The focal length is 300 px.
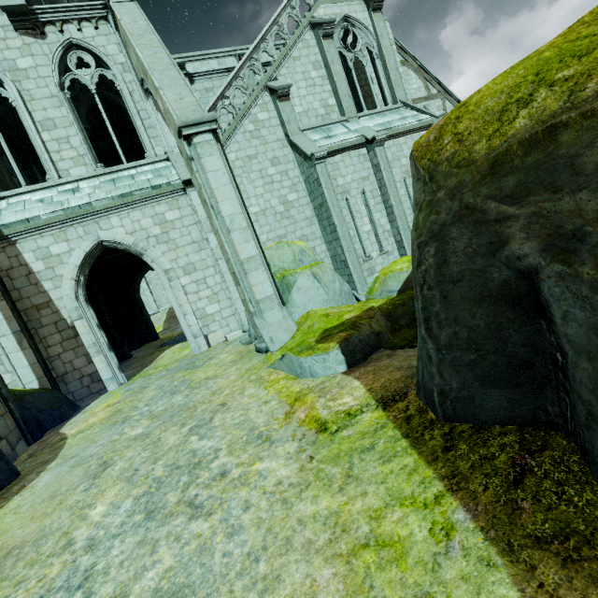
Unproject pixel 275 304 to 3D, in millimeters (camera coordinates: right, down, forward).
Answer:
(-614, 132, 7703)

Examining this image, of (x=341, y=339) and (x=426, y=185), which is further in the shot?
(x=341, y=339)

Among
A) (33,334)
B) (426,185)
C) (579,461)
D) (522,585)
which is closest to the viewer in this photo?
(522,585)

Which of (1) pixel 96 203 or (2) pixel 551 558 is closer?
(2) pixel 551 558

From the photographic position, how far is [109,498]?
388 cm

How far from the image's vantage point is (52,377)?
9.58 metres

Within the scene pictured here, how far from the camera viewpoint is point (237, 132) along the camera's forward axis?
12.8 meters

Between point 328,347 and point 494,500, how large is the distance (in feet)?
10.4

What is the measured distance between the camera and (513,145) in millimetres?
2275

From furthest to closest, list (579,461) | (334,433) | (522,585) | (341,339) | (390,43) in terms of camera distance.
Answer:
(390,43), (341,339), (334,433), (579,461), (522,585)

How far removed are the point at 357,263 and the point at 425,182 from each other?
10.1m

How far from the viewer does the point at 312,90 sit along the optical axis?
45.7 feet

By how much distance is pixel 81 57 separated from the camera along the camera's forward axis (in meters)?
10.4

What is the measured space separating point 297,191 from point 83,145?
815 centimetres

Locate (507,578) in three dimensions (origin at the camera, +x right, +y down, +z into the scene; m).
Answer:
(1.16, 1.56, 1.66)

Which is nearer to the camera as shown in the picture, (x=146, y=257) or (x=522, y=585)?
(x=522, y=585)

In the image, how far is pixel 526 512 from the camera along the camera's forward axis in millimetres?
1948

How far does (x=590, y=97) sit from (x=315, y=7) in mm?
16797

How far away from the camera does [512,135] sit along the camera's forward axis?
234cm

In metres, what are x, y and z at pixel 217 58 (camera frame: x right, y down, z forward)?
(-4.01, -11.80, 14.66)

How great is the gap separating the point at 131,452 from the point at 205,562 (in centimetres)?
322

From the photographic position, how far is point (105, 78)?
1243 centimetres

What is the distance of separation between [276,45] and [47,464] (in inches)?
764
